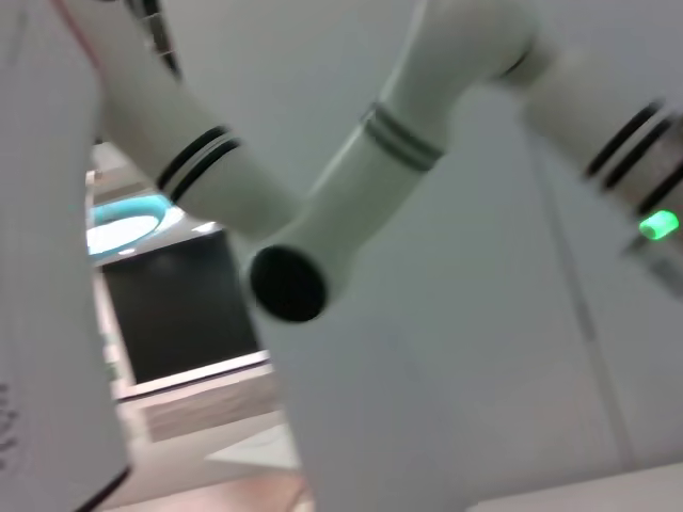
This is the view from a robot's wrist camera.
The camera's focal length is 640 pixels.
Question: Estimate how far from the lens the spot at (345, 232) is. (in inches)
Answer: 18.0 in.

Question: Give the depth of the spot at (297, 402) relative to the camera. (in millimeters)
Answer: 850 mm.

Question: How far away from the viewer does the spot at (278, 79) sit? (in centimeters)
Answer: 81.2 cm.

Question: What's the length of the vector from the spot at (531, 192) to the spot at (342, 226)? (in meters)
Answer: 0.386 m.

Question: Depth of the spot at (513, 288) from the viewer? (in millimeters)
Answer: 785 mm.

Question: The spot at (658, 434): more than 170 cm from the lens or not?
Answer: No.

